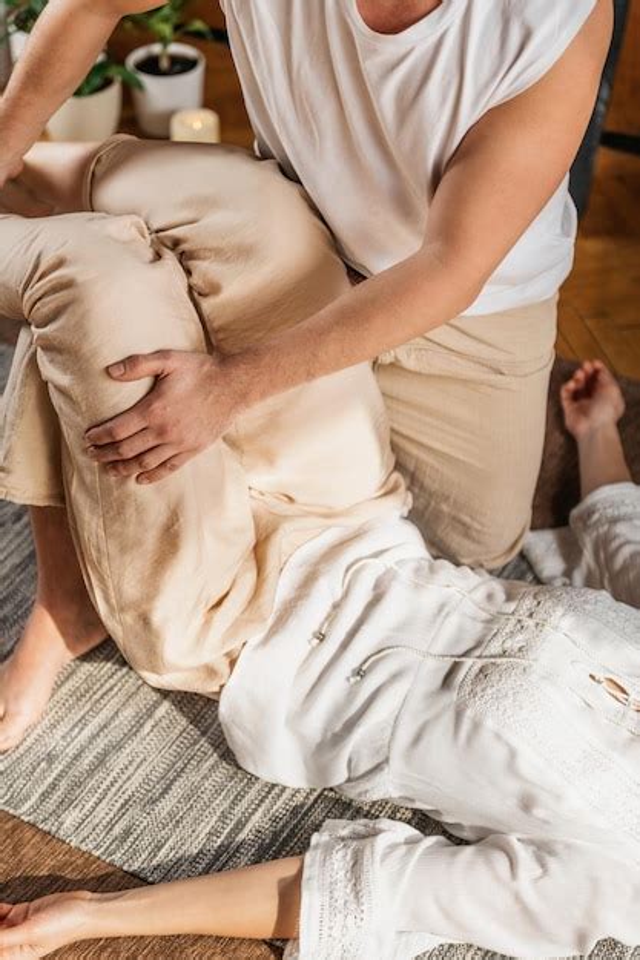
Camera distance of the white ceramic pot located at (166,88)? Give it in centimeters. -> The depth is 273.3 cm.
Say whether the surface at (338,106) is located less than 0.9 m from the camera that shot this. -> nope
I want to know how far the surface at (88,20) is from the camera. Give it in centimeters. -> About 192.6 cm from the camera.
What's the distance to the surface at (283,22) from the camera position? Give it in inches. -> 72.0 in, roughly.
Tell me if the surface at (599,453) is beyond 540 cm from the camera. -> nope
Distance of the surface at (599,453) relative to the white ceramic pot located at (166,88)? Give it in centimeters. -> Straight line: 92.3 cm.
